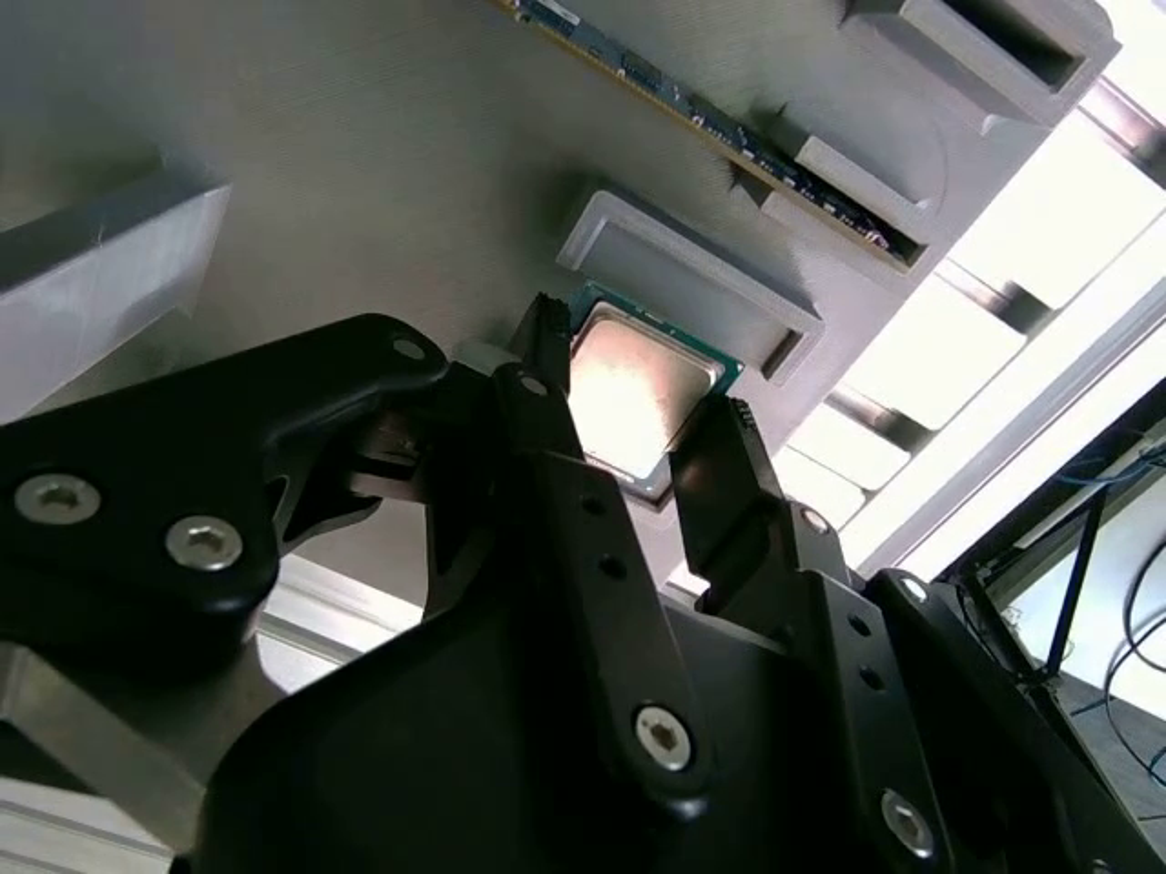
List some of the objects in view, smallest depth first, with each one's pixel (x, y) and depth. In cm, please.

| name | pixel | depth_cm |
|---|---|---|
| silver metal block | [153, 752] | 5.8 |
| silver metal block | [79, 283] | 11.8 |

